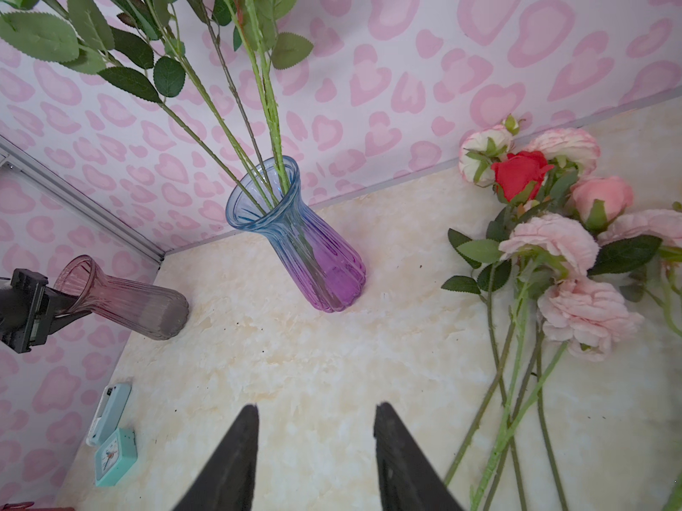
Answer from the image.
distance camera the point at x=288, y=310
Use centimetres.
49.8 centimeters
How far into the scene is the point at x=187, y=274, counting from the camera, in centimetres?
69.1 centimeters
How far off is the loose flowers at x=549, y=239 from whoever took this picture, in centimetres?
28.6 centimeters
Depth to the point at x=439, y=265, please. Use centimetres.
42.8 centimeters
